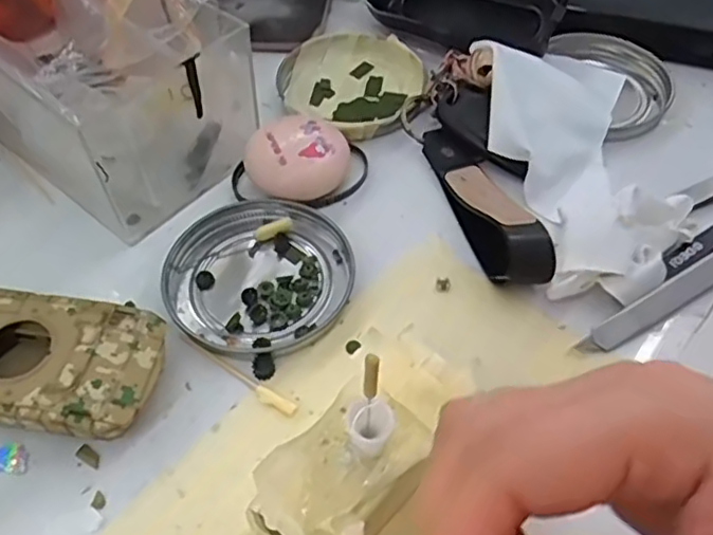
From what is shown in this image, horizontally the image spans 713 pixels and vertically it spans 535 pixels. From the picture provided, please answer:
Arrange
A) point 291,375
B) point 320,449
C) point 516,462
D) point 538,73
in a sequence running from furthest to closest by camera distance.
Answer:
point 538,73
point 291,375
point 320,449
point 516,462

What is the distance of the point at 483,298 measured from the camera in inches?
11.25

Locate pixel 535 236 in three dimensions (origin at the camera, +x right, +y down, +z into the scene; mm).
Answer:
(73, -13, 275)

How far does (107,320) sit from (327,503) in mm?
112

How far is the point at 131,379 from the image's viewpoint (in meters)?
0.242

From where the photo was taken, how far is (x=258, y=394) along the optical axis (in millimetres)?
258

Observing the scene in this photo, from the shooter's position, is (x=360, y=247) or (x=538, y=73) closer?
(x=360, y=247)

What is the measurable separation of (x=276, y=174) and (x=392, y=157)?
0.212 feet

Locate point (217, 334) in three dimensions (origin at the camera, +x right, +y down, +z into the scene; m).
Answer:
(-0.057, 0.028, 0.275)

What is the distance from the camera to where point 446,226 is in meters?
0.309

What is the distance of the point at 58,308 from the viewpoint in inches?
10.13

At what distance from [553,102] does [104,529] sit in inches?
10.80

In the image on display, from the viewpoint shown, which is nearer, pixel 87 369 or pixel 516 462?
pixel 516 462

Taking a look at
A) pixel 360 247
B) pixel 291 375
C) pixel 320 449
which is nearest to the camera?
pixel 320 449

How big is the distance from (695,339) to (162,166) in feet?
0.802

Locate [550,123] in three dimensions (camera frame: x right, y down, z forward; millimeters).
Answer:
(95, -71, 330)

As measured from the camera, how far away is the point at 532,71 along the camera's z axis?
1.120ft

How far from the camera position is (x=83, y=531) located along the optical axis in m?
0.229

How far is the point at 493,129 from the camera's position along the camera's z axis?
1.054 feet

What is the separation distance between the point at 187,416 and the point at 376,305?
88mm

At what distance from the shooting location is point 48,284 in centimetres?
29.2

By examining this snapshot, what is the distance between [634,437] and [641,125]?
24.9cm

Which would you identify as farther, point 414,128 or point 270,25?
point 270,25
